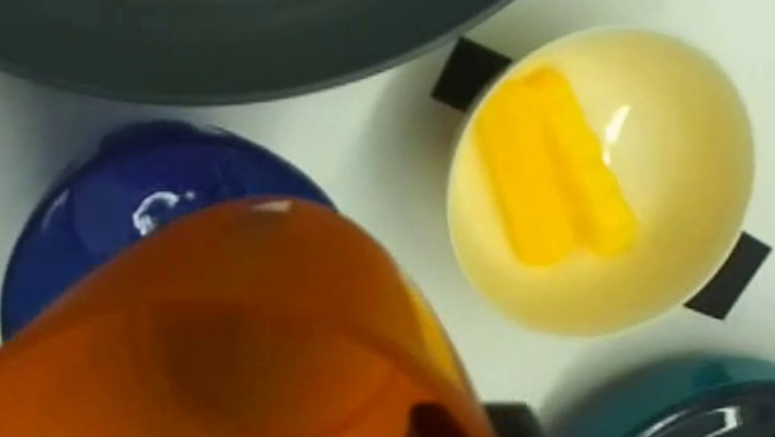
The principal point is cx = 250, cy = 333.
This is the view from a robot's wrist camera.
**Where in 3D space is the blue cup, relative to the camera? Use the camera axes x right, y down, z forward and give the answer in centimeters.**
(-2.7, -2.6, 24.0)

